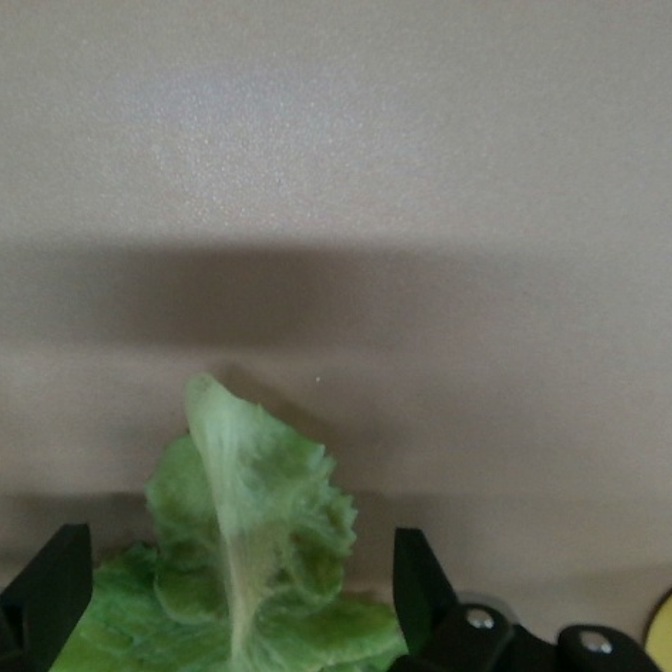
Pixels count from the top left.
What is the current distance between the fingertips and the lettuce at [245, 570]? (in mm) 9
